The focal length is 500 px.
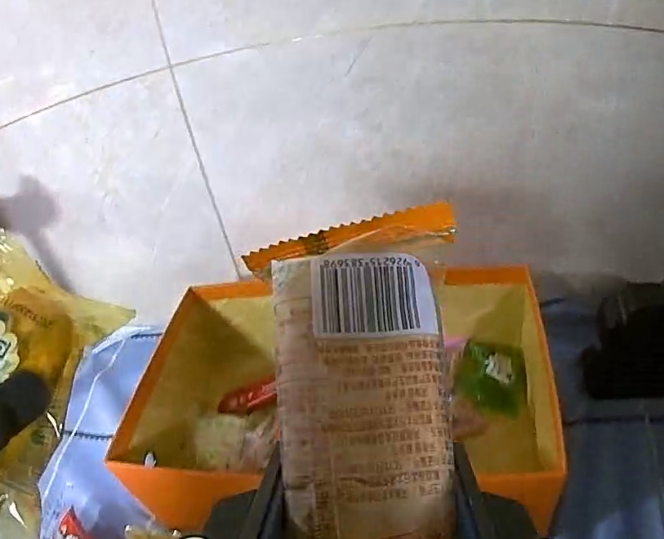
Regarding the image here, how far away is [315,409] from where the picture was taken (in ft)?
0.311

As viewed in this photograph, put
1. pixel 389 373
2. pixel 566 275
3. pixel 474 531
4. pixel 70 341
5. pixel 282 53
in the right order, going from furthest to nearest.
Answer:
pixel 566 275, pixel 282 53, pixel 70 341, pixel 389 373, pixel 474 531

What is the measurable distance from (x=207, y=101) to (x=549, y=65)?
0.973ft

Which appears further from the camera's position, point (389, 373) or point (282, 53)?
point (282, 53)

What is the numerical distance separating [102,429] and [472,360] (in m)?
0.411

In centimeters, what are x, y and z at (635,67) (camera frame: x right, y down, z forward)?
(23.7, -17.1, 33.0)

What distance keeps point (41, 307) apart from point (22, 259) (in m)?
0.030

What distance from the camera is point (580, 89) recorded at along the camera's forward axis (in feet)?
1.166

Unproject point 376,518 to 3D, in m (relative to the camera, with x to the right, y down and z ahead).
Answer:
(0.008, 0.046, 0.085)

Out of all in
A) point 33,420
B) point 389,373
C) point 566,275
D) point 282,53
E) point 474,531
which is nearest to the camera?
point 474,531

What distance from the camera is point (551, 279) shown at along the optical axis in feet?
1.543

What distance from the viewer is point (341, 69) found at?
1.305ft

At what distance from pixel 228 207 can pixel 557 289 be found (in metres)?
0.345

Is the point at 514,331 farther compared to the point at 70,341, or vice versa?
the point at 514,331

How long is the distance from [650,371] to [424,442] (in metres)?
0.404

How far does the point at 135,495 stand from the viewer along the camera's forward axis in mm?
360

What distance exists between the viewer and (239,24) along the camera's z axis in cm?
38.9

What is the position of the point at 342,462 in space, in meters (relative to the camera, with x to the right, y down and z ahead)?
(0.002, 0.036, 0.090)

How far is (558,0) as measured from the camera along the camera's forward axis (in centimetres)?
31.9

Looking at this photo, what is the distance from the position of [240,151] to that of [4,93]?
0.310 meters

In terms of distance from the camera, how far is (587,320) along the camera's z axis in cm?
46.5

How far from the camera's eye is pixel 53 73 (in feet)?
1.466

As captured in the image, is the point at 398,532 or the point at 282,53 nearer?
the point at 398,532
